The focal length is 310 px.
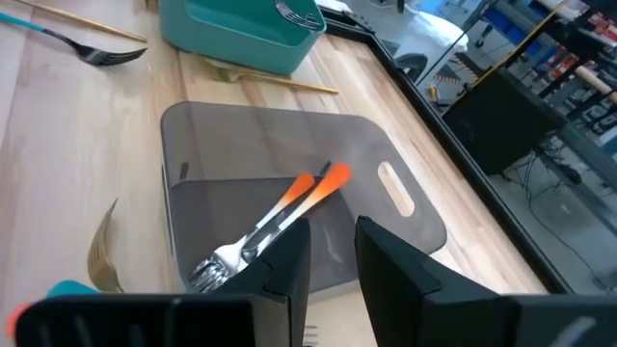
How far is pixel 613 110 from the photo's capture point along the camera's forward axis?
260.8 cm

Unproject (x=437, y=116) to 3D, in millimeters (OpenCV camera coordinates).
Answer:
(225, -101, 539)

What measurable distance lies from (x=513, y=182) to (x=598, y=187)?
2.666ft

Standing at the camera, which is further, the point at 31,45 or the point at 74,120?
the point at 31,45

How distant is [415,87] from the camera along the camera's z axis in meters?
0.576

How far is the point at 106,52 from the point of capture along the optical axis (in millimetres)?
315

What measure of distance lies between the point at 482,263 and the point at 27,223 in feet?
1.424

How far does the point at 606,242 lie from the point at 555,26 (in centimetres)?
180.3

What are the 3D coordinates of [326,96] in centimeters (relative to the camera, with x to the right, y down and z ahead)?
(2.9, -11.3, 45.6)

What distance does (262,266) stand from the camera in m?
0.070

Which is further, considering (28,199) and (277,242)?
(28,199)

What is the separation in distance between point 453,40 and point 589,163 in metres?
1.553

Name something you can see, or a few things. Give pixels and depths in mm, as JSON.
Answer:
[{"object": "grey tray", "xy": [288, 165], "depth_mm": 332}]

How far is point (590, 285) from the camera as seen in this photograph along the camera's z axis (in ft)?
6.780

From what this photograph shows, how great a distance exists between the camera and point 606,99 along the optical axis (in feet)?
8.209

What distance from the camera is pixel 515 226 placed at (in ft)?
1.399

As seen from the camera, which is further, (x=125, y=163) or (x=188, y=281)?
(x=125, y=163)

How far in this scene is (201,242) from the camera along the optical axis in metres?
0.242
